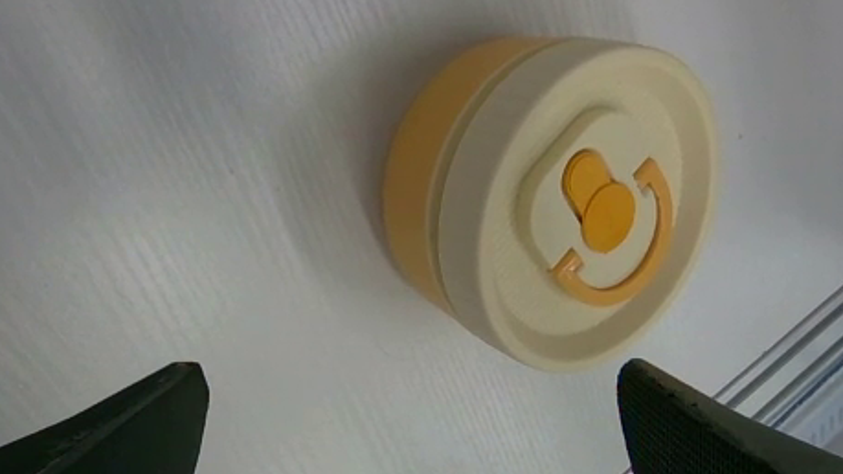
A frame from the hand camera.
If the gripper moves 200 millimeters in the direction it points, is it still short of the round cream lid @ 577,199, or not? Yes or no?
No.

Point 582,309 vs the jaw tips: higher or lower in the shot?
Higher.

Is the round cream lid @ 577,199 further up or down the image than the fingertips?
Up.

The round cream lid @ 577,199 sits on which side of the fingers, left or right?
Right.

